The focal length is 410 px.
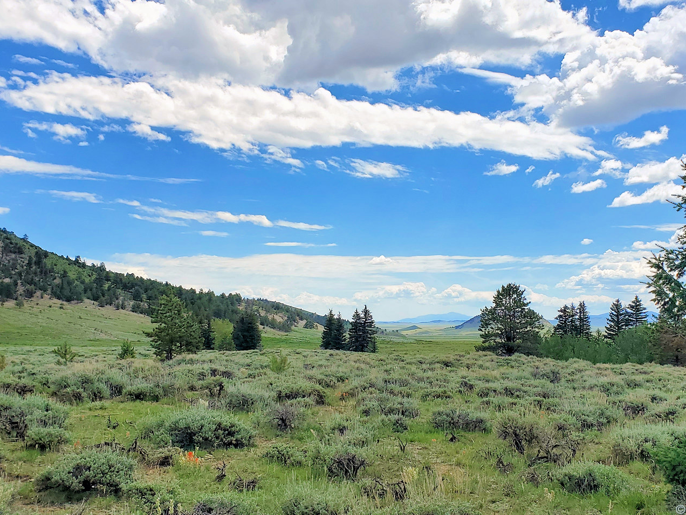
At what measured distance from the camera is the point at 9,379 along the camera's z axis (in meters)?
14.7

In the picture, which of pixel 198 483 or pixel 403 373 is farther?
pixel 403 373

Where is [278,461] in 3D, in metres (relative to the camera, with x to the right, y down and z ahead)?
(-1.38, 4.32, 8.76)

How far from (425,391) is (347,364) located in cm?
1012

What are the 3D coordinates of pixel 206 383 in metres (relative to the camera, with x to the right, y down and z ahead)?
(-5.28, 4.89, 16.01)

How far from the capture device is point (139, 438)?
9597mm

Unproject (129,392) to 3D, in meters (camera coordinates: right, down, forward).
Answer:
(-7.57, 4.80, 14.66)

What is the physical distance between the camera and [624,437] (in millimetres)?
9851

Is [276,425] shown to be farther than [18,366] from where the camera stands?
No

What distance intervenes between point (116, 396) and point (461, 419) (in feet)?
39.4

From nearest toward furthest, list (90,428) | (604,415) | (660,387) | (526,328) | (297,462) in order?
1. (297,462)
2. (90,428)
3. (604,415)
4. (660,387)
5. (526,328)

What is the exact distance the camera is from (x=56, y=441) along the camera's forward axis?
8.97 m

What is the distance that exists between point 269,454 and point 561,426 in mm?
7584

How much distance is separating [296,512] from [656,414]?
41.0ft

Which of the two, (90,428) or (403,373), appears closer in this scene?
(90,428)

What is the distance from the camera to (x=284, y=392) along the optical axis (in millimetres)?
14902

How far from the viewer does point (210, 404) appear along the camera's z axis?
13206mm

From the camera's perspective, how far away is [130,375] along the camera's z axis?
17868mm

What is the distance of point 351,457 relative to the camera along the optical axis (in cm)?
828

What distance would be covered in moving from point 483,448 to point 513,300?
39.4m

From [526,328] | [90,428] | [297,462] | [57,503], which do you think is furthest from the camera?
[526,328]

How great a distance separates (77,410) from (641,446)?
592 inches

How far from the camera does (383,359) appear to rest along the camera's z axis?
3070cm
